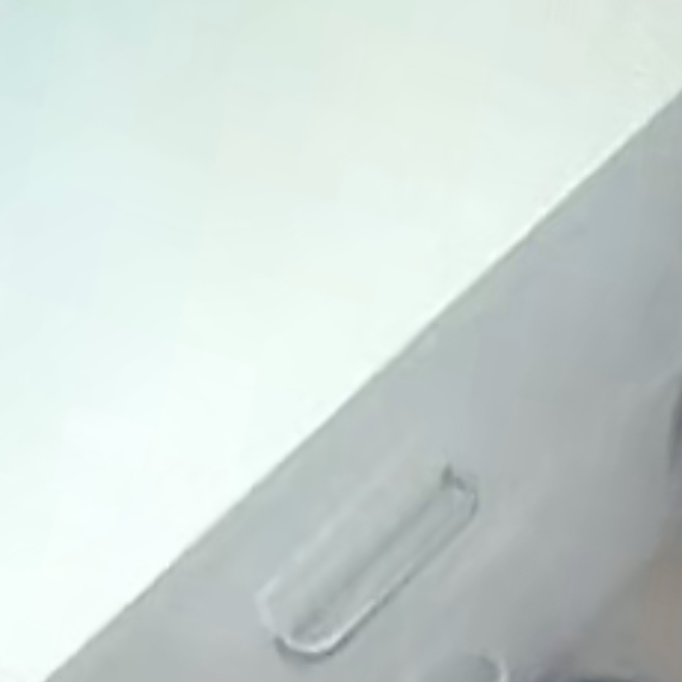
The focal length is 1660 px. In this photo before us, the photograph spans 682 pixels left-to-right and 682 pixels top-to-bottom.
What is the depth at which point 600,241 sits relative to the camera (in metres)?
0.652

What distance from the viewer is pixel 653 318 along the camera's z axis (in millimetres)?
748

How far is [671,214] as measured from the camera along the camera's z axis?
695mm

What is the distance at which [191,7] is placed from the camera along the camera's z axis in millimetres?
727

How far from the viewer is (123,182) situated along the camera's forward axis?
73.7 cm

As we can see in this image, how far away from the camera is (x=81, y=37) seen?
72.2cm
